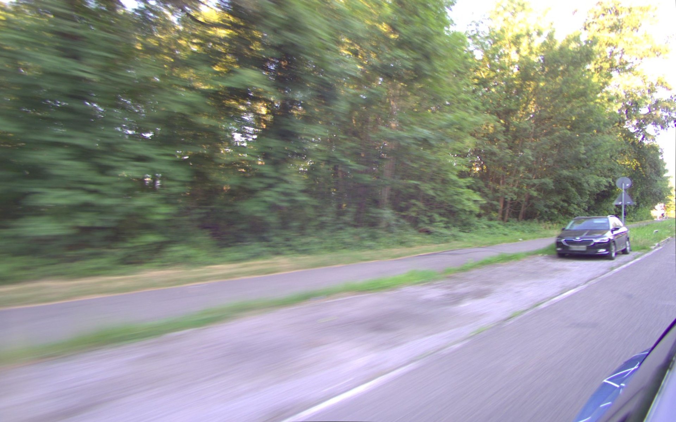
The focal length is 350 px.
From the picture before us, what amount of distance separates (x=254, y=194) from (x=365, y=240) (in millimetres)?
4541

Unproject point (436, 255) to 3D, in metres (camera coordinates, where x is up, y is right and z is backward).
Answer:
(-1.51, 3.30, -11.23)

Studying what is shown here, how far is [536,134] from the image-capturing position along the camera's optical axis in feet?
87.5

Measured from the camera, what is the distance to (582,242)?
11.7m

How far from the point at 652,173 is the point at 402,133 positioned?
34359 mm

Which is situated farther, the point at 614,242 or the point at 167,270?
the point at 614,242

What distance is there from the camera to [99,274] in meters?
7.13

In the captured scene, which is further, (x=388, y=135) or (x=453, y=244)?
(x=453, y=244)

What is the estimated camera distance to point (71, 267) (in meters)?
6.81

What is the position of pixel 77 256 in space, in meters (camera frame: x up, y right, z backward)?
(-0.99, -5.28, -7.22)

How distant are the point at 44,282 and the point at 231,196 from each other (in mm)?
6042

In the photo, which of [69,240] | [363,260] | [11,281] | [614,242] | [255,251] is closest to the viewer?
[11,281]

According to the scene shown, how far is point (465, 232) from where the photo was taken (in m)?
17.3

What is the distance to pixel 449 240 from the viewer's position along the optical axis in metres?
15.3

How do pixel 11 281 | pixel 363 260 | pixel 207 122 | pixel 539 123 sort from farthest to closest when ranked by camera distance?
pixel 539 123 > pixel 363 260 > pixel 207 122 > pixel 11 281

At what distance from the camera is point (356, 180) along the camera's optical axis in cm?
1258

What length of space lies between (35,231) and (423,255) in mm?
9734

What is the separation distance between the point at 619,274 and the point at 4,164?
45.9 ft

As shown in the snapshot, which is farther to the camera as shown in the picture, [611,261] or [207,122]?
[611,261]

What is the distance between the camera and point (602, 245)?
448 inches

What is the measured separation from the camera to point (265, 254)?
9.67 meters

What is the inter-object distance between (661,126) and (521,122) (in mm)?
16420

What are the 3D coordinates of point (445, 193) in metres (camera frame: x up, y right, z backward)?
(0.76, 6.47, -20.12)
